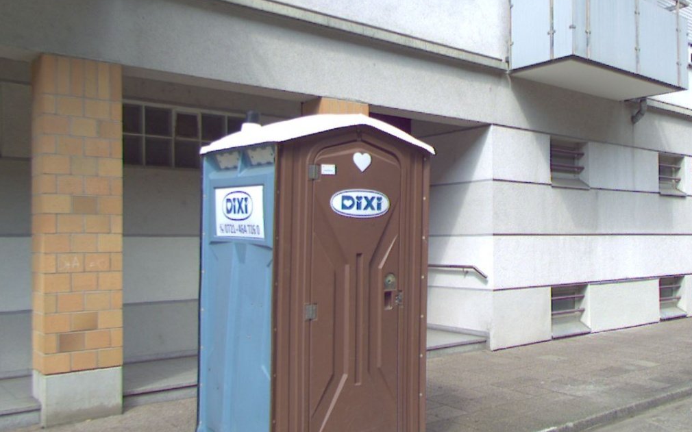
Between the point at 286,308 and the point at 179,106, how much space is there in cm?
431

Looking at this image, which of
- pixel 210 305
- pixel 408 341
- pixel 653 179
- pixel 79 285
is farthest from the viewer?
pixel 653 179

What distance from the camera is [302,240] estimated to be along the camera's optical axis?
3984 millimetres

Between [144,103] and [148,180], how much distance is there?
0.79 metres

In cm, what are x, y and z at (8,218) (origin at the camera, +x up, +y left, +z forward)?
(-2, 308, 657)

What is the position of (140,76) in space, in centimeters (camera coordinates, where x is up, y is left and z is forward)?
(125, 190, 661)

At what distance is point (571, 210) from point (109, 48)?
6.47m

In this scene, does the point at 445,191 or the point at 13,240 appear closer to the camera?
the point at 13,240

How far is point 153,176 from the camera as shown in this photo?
7.34 meters

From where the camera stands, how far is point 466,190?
8947 millimetres

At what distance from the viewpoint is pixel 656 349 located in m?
8.22

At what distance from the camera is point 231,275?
4462 mm

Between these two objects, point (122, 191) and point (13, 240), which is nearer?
point (122, 191)

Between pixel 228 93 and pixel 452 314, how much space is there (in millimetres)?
4013

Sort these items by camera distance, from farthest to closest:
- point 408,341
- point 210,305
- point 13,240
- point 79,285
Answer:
point 408,341, point 13,240, point 79,285, point 210,305

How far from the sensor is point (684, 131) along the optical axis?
11542 mm

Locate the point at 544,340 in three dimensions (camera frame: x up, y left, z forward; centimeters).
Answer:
(-163, -270, 896)

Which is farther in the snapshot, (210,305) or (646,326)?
(646,326)

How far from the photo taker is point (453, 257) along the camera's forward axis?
912 centimetres

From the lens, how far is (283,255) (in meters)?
3.92

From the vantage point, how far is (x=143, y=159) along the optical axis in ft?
24.1

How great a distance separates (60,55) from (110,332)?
2.77 metres

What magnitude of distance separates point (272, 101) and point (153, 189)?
5.85 feet
